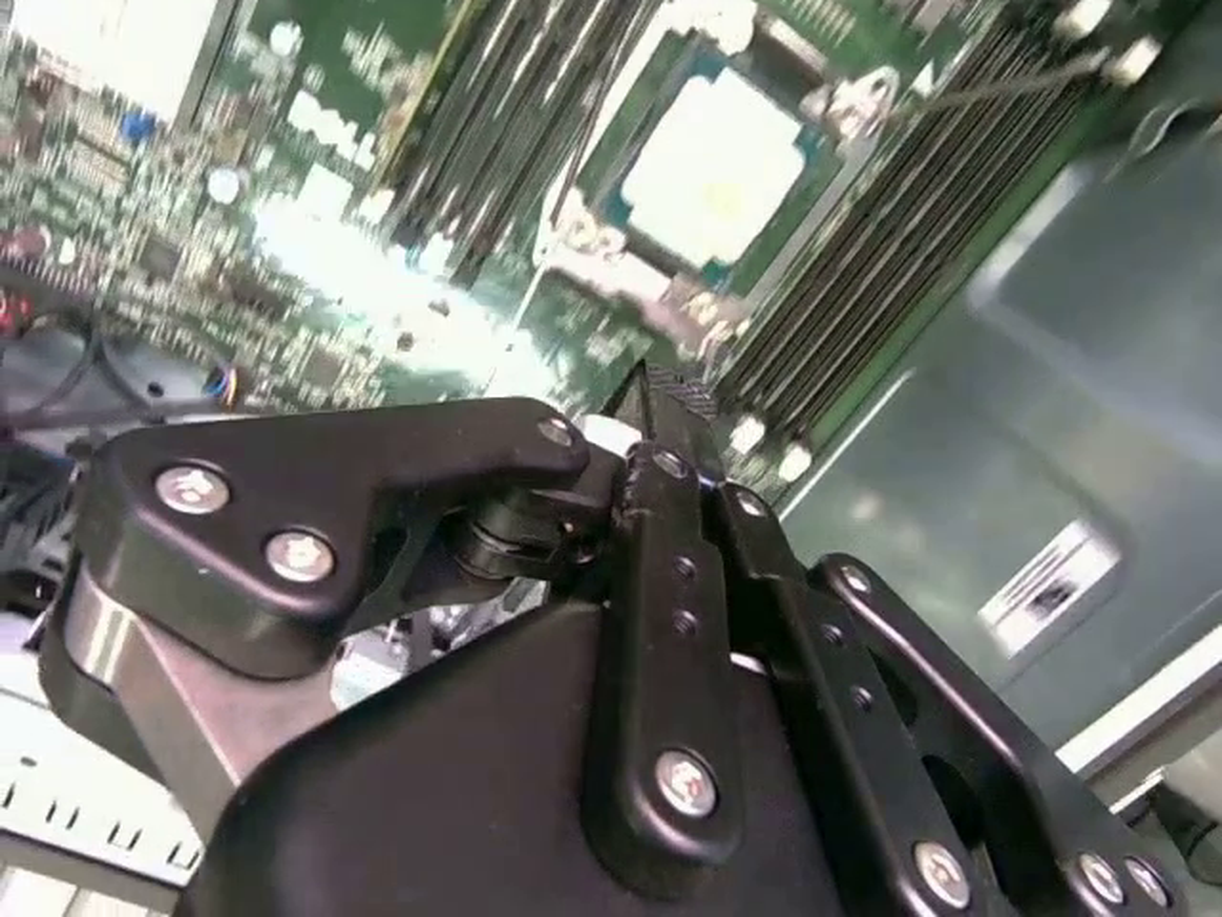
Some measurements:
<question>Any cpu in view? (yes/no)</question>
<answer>Yes</answer>
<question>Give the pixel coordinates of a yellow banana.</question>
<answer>No yellow banana in view</answer>
